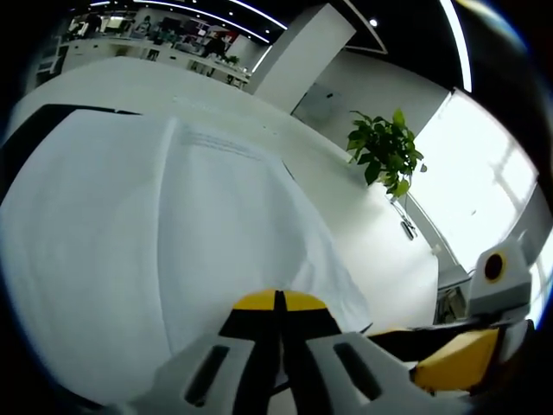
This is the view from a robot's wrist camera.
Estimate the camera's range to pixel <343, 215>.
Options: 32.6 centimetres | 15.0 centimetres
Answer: 32.6 centimetres
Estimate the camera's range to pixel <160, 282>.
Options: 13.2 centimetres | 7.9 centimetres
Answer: 7.9 centimetres
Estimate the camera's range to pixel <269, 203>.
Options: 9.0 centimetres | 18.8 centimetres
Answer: 18.8 centimetres
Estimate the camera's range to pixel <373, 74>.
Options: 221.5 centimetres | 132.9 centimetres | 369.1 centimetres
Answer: 221.5 centimetres
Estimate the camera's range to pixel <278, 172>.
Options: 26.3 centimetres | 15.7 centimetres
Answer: 26.3 centimetres
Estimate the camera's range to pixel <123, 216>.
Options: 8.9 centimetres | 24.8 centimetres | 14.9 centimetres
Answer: 8.9 centimetres
